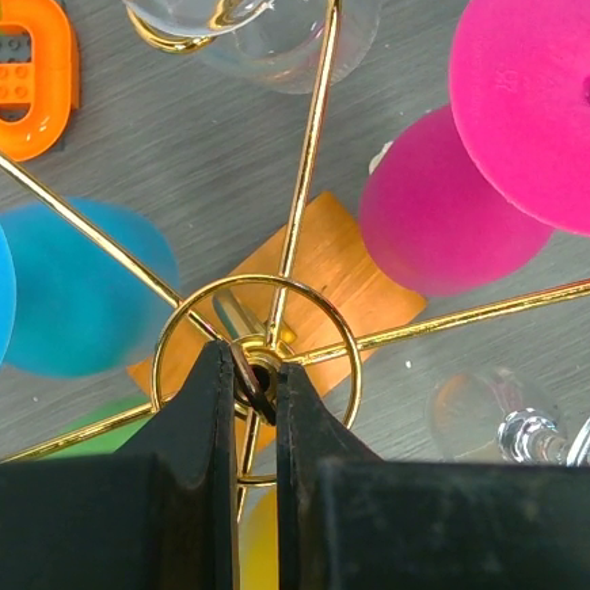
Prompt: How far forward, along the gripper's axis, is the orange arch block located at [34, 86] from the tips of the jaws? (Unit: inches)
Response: 13.8

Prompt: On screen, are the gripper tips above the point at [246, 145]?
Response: no

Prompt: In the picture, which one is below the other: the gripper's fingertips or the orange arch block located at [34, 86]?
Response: the gripper's fingertips

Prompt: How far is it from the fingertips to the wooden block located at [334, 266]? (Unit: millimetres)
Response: 314

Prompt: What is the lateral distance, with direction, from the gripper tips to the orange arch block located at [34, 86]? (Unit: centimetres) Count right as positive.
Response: -18.9

